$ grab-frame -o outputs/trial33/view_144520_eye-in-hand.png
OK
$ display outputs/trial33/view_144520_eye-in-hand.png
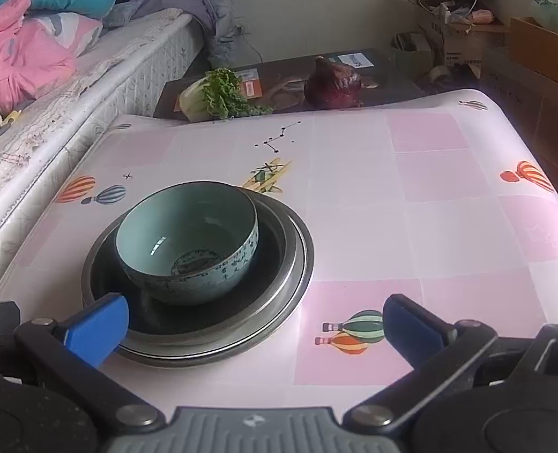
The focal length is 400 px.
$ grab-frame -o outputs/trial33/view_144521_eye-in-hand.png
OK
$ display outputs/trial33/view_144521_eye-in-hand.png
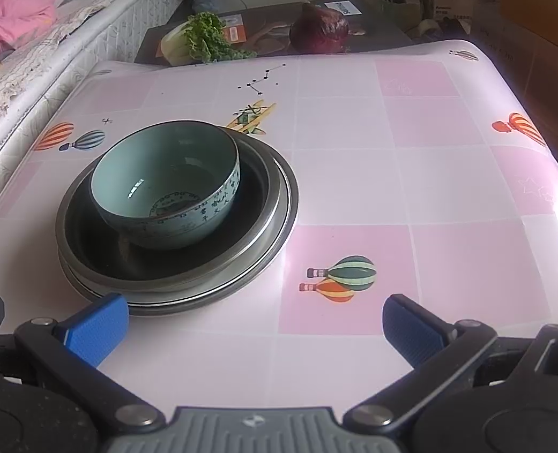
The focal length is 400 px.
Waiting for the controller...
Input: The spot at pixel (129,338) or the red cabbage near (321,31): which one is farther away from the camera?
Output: the red cabbage near (321,31)
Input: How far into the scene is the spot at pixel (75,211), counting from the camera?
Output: roughly 11.1 in
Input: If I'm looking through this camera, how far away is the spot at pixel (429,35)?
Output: roughly 53.5 in
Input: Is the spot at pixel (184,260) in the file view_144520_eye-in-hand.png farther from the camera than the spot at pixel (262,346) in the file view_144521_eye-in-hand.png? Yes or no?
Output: yes
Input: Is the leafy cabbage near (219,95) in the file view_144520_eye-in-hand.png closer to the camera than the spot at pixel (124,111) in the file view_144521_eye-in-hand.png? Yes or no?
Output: no
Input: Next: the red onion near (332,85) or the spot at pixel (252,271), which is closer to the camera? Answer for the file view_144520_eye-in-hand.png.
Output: the spot at pixel (252,271)
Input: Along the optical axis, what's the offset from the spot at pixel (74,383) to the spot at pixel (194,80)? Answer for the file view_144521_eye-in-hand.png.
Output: roughly 17.7 in
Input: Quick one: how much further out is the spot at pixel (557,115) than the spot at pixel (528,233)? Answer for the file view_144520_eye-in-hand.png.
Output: roughly 17.7 in
